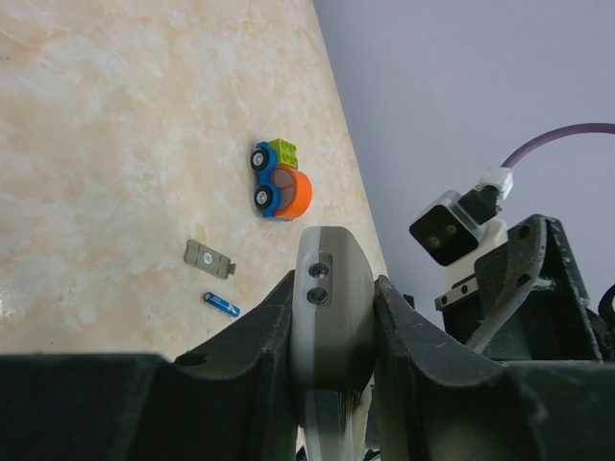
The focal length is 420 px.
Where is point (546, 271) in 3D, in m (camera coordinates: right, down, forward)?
(0.120, 0.020, 0.199)

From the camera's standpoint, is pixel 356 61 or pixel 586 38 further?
pixel 356 61

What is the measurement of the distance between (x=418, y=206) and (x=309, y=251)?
0.733 metres

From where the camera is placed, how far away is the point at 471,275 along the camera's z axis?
268mm

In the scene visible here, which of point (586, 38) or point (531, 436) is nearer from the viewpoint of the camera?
point (531, 436)

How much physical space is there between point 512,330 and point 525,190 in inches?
24.13

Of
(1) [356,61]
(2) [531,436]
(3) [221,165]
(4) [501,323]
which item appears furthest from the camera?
(1) [356,61]

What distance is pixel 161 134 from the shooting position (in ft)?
1.348

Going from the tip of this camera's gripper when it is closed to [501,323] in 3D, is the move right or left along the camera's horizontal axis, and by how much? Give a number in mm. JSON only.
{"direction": "right", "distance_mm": 74}

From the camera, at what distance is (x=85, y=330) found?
12.48 inches

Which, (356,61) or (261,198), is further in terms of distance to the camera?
(356,61)

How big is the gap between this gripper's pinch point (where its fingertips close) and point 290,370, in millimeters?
55

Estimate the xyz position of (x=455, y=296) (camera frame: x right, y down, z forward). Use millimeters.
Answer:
(99, 44, 271)

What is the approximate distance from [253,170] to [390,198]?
0.394m

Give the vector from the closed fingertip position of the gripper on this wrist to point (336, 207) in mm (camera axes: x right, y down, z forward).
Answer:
(39, -56, 533)

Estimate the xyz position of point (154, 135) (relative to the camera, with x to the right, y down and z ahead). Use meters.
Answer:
(-0.144, -0.090, 0.403)

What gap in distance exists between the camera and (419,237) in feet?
0.973

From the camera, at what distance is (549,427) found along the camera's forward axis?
2.9cm

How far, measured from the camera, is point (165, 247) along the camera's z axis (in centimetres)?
39.0

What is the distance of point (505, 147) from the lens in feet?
2.315

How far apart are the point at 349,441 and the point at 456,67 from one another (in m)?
0.742

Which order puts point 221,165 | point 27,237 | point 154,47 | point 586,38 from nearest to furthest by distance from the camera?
1. point 27,237
2. point 154,47
3. point 221,165
4. point 586,38

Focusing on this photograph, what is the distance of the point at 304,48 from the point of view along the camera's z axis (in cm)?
69.3

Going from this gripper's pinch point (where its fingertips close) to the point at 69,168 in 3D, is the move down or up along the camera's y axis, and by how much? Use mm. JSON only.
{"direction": "up", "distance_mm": 67}

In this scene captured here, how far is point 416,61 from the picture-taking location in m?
0.748

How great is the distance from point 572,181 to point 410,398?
2.459 ft

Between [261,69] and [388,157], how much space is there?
1.109 ft
